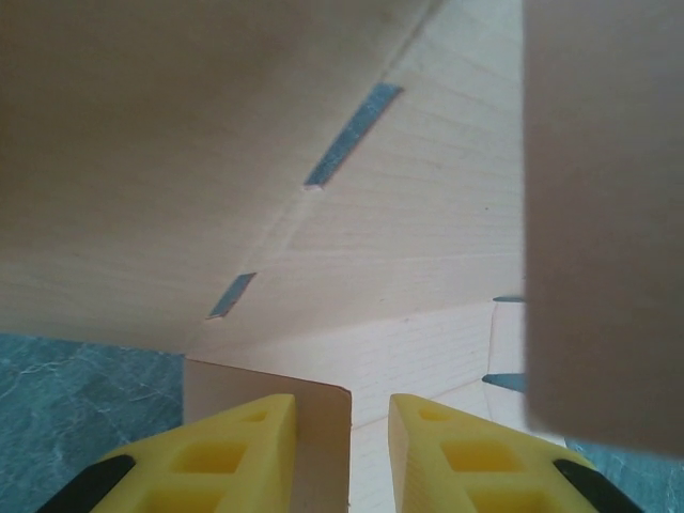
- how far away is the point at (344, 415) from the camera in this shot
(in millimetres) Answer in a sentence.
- The range from the camera to the point at (344, 415) is 90 millimetres.
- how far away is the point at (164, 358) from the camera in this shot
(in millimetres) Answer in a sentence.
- The range from the camera to the point at (164, 358) is 158 millimetres.
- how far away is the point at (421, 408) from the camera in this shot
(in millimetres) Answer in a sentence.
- The range from the camera to the point at (421, 408) is 81 millimetres.
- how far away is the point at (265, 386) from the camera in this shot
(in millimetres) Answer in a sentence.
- The range from the camera to the point at (265, 386) is 95 millimetres.
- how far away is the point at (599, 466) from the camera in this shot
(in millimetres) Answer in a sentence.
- The range from the camera to the point at (599, 466) is 231 millimetres.
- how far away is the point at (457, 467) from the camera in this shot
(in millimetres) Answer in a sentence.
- The range from the camera to the point at (457, 467) is 71 millimetres.
